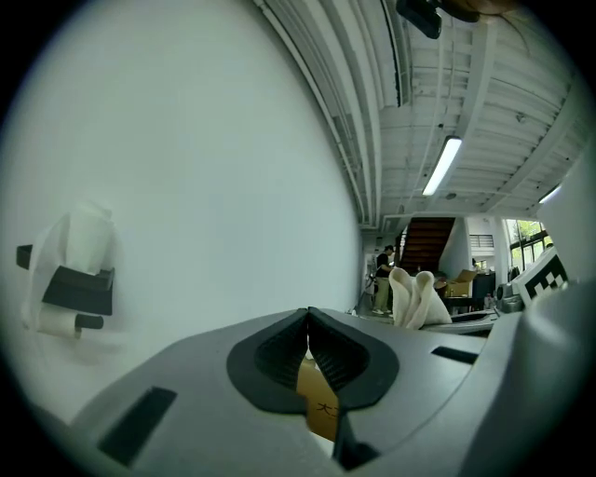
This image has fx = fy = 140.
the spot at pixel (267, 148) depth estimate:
20.4 in
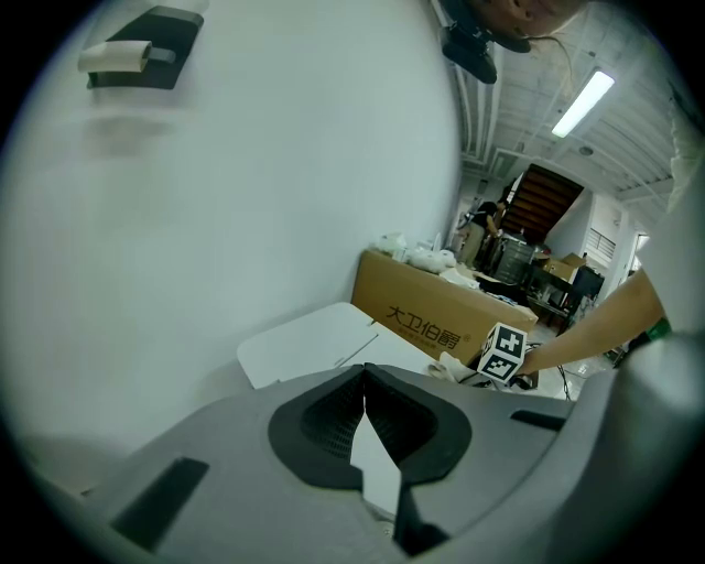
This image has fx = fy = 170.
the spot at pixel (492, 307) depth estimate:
20.4 in
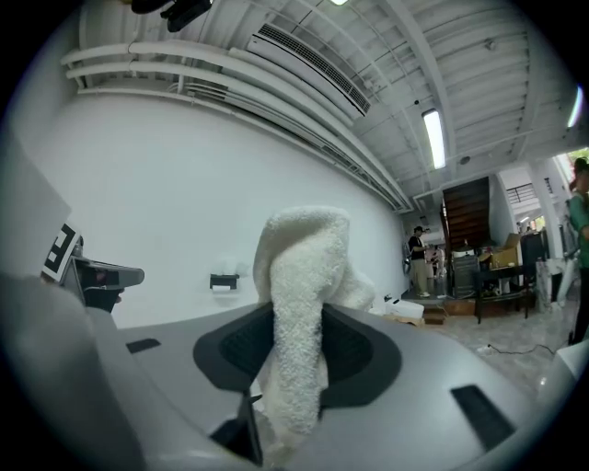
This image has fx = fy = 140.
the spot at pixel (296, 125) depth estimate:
48.7 in
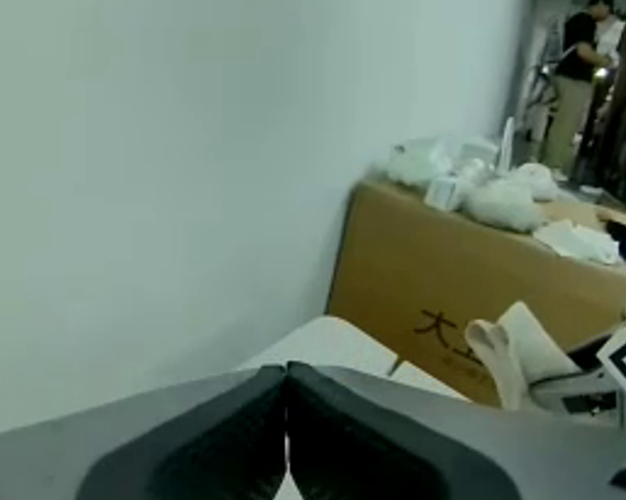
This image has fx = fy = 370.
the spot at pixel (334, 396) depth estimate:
3.7 in
